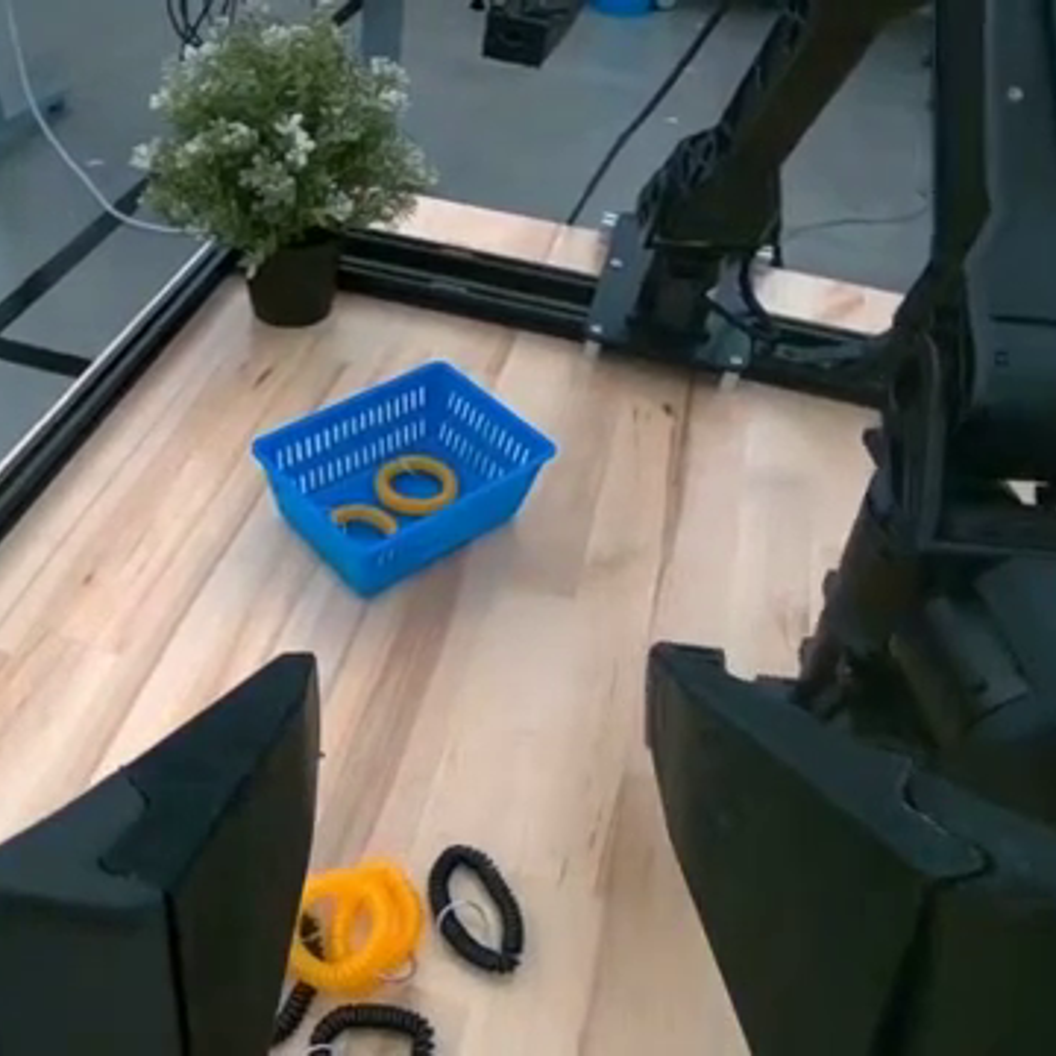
If the items were listed from top to bottom as they appear in the image, would the orange spring keychain at pixel x=374, y=896 come after the potted plant? Answer in JSON.
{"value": "yes"}
If the potted plant drifted to the right in the image, would it gain clearance from the black spring keychain at pixel x=491, y=957? Answer in JSON.
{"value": "no"}
If the photo is cropped starting at the lower edge, would the orange spring keychain at pixel x=374, y=896 be removed before the potted plant? Answer in JSON.
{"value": "yes"}
To shift a digital zoom from framing the potted plant to framing the black spring keychain at pixel x=491, y=957, which horizontal direction must the view pan in the image, left or right? Answer in JSON.
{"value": "right"}
Suppose a laser rangefinder on the camera measures both. Which reflection returns sooner, the potted plant or the black spring keychain at pixel x=491, y=957? Answer in JSON.
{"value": "the black spring keychain"}
